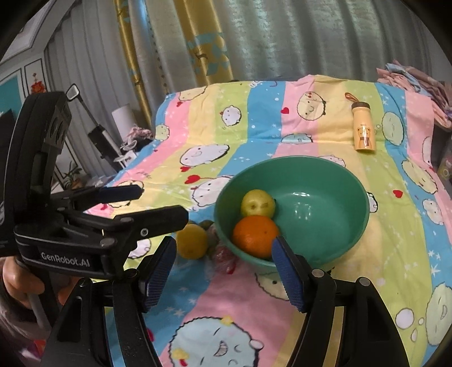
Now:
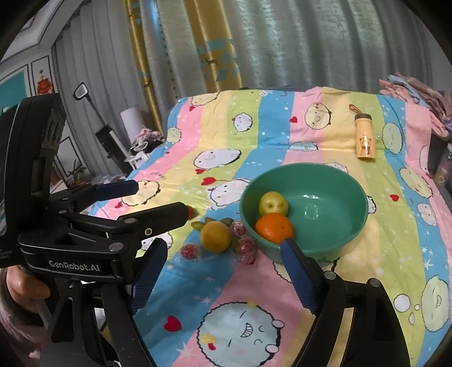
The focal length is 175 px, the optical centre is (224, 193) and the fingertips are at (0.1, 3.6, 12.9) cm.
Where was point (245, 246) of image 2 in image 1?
[222, 253]
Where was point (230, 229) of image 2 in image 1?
[208, 233]
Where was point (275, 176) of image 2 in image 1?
[262, 171]
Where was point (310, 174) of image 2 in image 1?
[300, 169]
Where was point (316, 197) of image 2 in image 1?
[308, 195]
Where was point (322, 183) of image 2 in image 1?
[316, 178]
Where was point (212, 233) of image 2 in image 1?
[186, 238]
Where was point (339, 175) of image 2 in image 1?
[335, 169]
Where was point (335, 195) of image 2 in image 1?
[330, 192]
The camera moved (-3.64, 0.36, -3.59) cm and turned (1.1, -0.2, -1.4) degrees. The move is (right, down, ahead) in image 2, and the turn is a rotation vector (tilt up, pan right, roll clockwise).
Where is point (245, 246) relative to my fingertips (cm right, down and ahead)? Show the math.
Match in image 1: (222, 253)
Lens distortion: small
Corrected for the turn = (222, 253) rotated by (-1.1, 0.2, 1.4) degrees = (221, 257)
Disparity in x = 221 - 245 = -24 px
Pixels from centre = 221 - 224 = -3 px
Depth = (focal length × move right - pixels from centre × move ahead) / disparity = (175 × (-3.64) - (-3) × (-3.59)) / (-24) = (-637 - 10.77) / (-24) = -647.77 / (-24) = 27.0 cm
Right of the camera ≈ 3.4 cm
Down from the camera ≈ 8.6 cm
From the fingertips = (right, down, depth) - fingertips = (3.4, 8.6, 27.0) - (0.1, 3.6, 12.9) = (3.3, 5.0, 14.1) cm
Is that point where the fingertips would close? no
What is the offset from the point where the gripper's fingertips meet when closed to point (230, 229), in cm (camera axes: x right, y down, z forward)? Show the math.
Match in image 1: (208, 233)
Lens distortion: small
Corrected for the turn = (208, 233) rotated by (-1.1, 0.2, 1.4) degrees = (208, 236)
Disparity in x = 208 - 230 = -22 px
Pixels from centre = 208 - 224 = -16 px
Depth = (focal length × move right - pixels from centre × move ahead) / disparity = (175 × (-3.64) - (-16) × (-3.59)) / (-22) = (-637 - 57.44) / (-22) = -694.44 / (-22) = 31.6 cm
Right of the camera ≈ 1.2 cm
Down from the camera ≈ 6.6 cm
From the fingertips = (right, down, depth) - fingertips = (1.2, 6.6, 31.6) - (0.1, 3.6, 12.9) = (1.1, 3.0, 18.7) cm
Is that point where the fingertips would close? no
